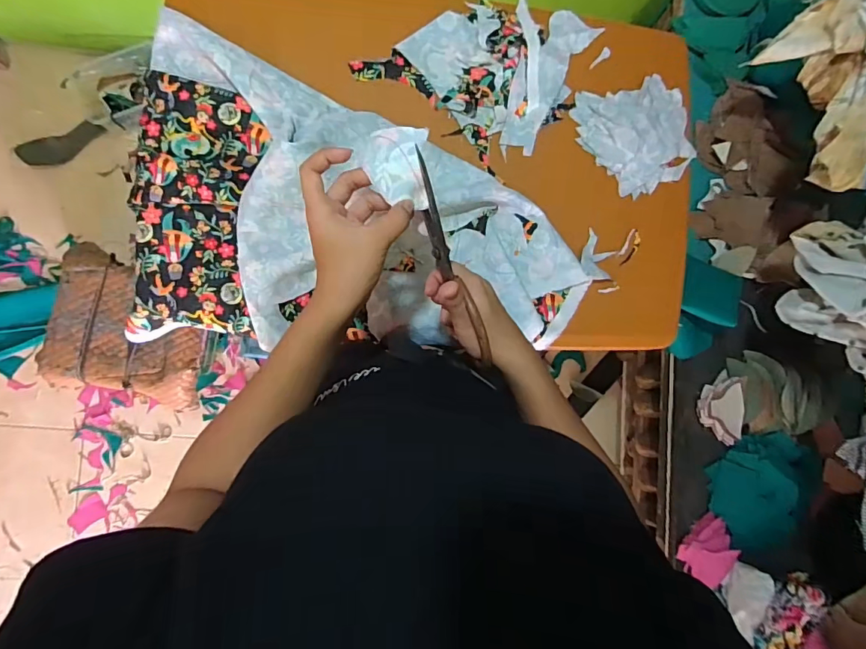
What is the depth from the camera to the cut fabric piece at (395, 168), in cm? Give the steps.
Opposite edges: (394, 126), (394, 205)
True size across the view ≈ 6.5 cm
Size in the image = 205 - 126 = 79 px
Focal length ≈ 460 px
Depth = focal length · true size / size in the image = 460 · 6.5 / 79 = 37.8 cm
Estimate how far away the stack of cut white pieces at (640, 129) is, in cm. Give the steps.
Opposite edges: (622, 90), (647, 194)
True size across the view ≈ 15.4 cm
Size in the image = √((647 - 622)² + (194 - 90)²) = 107 px
Depth = focal length · true size / size in the image = 460 · 15.4 / 107 = 66.2 cm
